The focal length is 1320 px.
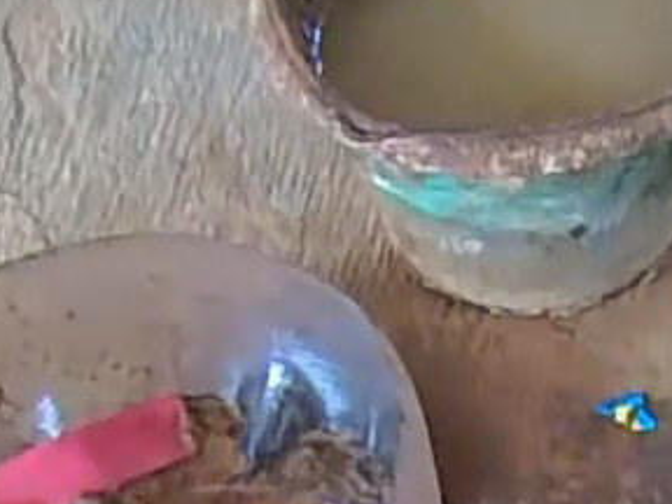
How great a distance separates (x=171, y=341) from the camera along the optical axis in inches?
25.40

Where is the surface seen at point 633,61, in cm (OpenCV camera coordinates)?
(16.1, -10.4, 70.4)

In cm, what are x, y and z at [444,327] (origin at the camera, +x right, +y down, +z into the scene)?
(5.5, 3.8, 67.0)

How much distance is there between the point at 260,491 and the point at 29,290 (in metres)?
0.133

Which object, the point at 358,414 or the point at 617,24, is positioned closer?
the point at 358,414

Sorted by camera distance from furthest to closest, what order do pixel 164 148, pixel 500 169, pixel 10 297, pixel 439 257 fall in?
pixel 164 148, pixel 439 257, pixel 10 297, pixel 500 169

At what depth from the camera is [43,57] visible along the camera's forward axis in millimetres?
898

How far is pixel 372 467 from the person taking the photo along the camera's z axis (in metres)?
0.604

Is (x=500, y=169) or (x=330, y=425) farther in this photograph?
(x=330, y=425)

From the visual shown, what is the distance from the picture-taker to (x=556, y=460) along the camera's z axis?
614mm

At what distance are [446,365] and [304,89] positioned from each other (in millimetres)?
159

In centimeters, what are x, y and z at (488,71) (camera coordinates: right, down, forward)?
(8.4, -9.9, 72.1)

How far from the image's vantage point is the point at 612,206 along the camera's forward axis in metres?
0.593

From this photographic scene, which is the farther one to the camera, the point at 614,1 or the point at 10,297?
the point at 614,1

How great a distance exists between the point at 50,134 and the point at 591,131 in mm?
427

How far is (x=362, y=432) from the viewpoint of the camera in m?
0.606

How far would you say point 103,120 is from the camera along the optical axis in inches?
33.26

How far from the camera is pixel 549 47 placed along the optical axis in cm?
70.1

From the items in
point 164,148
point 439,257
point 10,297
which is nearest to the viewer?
point 10,297

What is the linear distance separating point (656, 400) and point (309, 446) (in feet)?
0.547

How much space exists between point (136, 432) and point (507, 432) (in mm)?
171

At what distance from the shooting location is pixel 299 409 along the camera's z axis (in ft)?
2.027

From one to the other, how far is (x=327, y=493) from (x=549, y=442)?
106 millimetres
